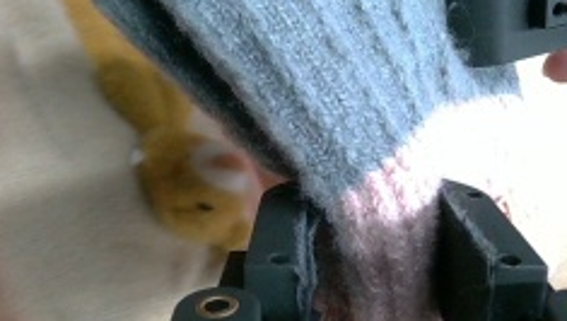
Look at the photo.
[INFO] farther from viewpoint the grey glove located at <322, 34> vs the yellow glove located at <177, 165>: yellow glove
